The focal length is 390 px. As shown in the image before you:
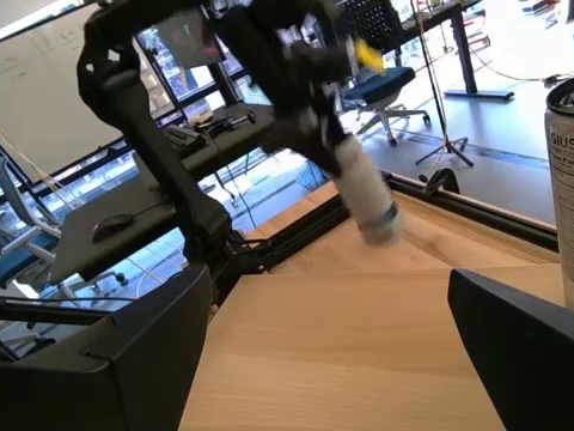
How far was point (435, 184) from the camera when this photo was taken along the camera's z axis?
68.5cm

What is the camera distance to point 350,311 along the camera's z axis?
34.7 centimetres

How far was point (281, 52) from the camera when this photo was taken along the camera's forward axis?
16.51 inches

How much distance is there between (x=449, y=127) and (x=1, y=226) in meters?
3.399

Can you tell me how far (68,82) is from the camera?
2.847 metres

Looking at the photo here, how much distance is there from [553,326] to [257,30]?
413 mm

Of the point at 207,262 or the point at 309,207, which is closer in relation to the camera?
the point at 207,262

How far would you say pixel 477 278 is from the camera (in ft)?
0.303

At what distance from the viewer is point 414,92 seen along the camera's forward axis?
3.419 meters

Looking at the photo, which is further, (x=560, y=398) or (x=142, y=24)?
(x=142, y=24)

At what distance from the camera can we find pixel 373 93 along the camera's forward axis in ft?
9.746

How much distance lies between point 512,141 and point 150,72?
105.49 inches

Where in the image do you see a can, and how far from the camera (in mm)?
(368, 201), 514 mm

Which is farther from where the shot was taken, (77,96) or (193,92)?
(193,92)

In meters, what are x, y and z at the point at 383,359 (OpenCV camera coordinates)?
(0.074, 0.110, 0.292)

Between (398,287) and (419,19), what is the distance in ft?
8.317

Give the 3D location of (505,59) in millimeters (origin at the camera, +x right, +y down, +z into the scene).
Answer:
(2020, -1444, 3476)

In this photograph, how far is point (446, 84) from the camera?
3.495 metres
